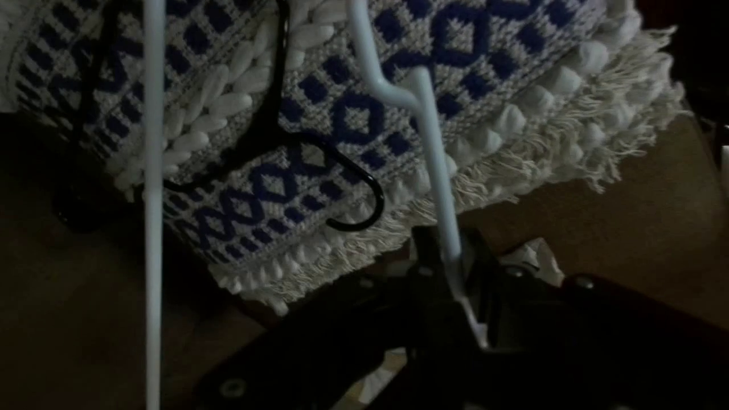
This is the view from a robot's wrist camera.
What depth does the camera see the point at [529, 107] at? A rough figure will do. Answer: 27 cm
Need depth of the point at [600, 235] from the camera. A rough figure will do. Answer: 47 cm
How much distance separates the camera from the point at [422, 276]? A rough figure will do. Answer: 12 cm
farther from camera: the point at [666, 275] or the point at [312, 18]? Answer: the point at [666, 275]
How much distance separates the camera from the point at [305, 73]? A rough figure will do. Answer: 28 cm
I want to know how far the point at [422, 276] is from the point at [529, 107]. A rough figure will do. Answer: 19 cm
